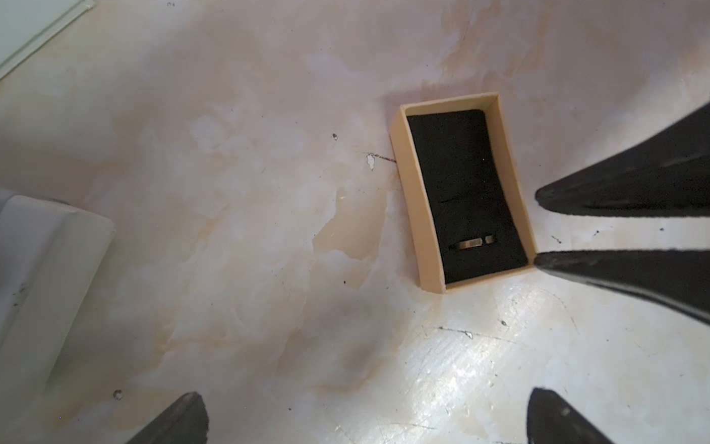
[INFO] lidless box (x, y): (451, 158)
